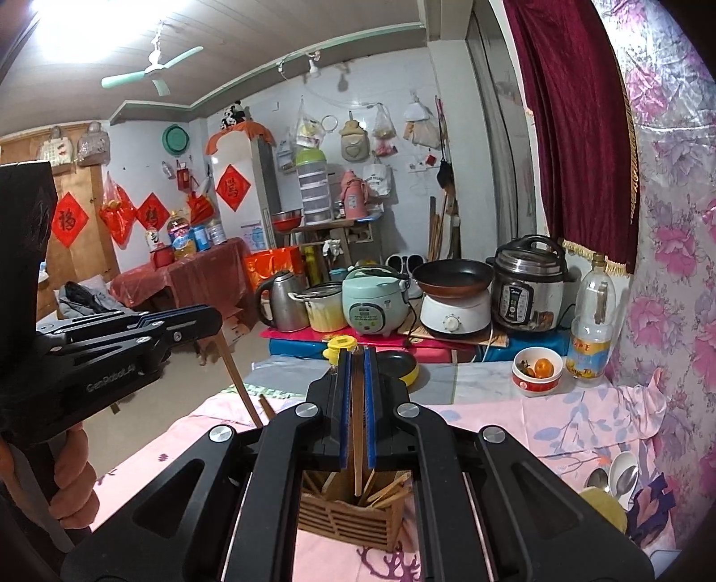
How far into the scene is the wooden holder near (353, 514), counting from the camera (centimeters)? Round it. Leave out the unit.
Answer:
22
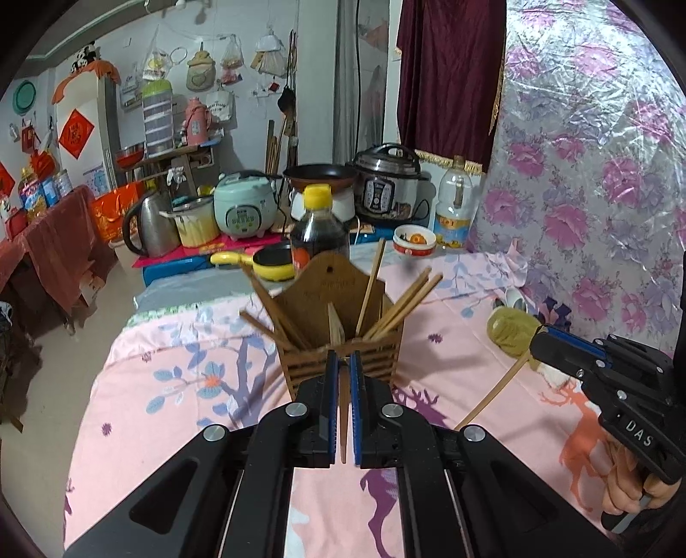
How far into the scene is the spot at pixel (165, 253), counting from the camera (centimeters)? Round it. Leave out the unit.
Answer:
78
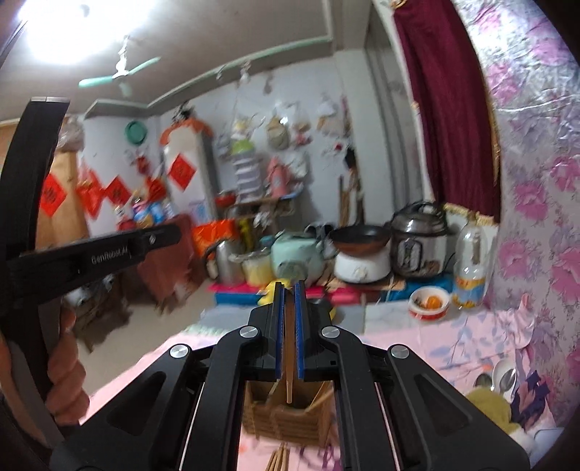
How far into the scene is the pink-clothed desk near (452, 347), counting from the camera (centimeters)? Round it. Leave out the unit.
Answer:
36
